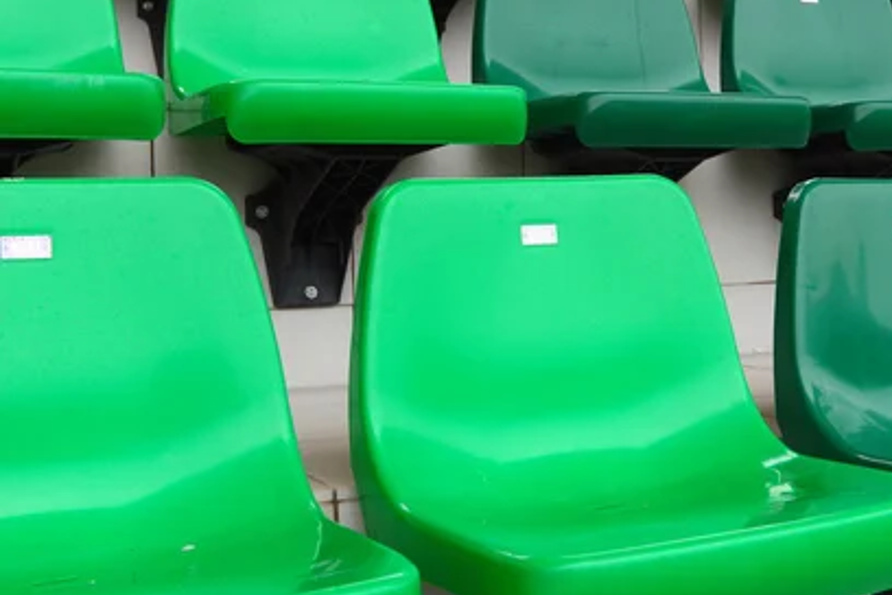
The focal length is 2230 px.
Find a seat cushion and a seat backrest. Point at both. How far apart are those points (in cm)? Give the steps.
Seat cushion: at (355, 112), depth ≈ 251.5 cm
Seat backrest: at (545, 346), depth ≈ 218.9 cm
Offset in the image plane ≈ 33.6 cm
Depth offset = 251.5 - 218.9 = 32.6 cm
Straight-line distance = sqrt(offset in the image plane^2 + depth offset^2) = sqrt(33.6^2 + 32.6^2) = 46.8 cm
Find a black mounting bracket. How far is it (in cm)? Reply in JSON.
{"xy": [313, 215], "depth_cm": 266.0}
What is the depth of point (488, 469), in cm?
210.3
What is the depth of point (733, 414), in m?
2.239
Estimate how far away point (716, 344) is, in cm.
226.0
